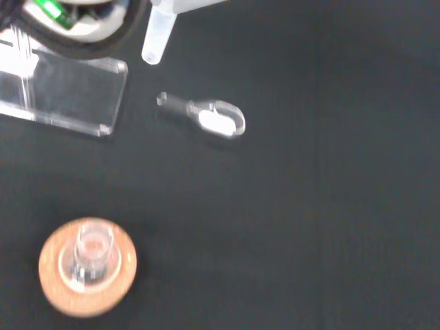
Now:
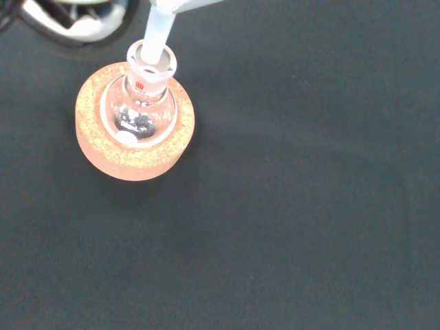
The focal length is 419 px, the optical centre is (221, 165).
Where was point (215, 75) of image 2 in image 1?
[161, 219]
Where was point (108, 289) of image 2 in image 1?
out of view
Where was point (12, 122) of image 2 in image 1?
out of view
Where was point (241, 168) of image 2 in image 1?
[177, 300]
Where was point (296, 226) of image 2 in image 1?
out of view
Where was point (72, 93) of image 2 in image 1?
[41, 240]
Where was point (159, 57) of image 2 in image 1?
[101, 234]
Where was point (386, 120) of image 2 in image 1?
[305, 252]
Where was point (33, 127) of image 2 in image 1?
[5, 272]
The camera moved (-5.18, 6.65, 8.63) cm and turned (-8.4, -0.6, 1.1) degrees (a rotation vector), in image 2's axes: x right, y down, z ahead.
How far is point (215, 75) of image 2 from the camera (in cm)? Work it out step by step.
In image 1: (161, 219)
Lens distortion: small
With the camera's turn undone = (161, 219) rotated by (8.4, 0.6, -1.1) degrees = (166, 158)
Shift in y = 158 - 75 = 83 px
Pixels from centre = 158 - 165 = -7 px
Depth = (focal length × move down - pixels from centre × move ahead) / shift = (419 × 6.65 - (-7) × 8.63) / 83 = (2786.35 - (-60.41)) / 83 = 2846.76 / 83 = 34.3 cm
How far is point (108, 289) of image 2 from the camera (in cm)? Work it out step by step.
In image 1: out of view, so can't triangulate
Depth ≈ 27.1 cm
